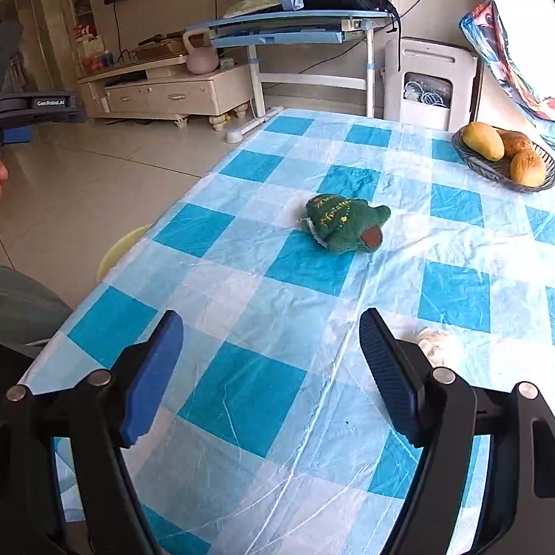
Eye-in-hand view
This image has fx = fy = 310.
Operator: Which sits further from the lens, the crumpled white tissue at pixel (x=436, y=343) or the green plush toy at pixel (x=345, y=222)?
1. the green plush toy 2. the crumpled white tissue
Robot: 1
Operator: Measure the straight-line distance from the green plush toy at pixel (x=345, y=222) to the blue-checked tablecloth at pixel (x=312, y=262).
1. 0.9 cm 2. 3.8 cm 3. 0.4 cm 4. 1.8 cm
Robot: 2
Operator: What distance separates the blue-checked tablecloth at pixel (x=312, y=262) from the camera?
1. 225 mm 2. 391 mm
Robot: 1
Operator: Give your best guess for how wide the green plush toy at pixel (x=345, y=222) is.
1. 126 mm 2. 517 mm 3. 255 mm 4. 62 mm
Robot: 4
